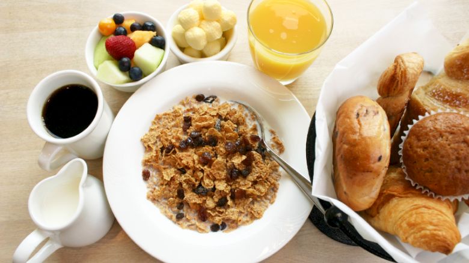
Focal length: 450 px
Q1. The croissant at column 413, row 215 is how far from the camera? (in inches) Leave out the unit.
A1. 18.4

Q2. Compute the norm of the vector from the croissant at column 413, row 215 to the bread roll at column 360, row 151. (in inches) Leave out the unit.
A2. 3.6

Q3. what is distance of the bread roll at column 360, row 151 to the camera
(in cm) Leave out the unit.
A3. 45.3

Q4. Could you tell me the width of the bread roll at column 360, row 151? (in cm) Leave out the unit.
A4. 5.7

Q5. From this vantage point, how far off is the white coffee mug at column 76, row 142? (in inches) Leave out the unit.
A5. 21.9

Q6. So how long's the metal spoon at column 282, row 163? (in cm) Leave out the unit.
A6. 18.1

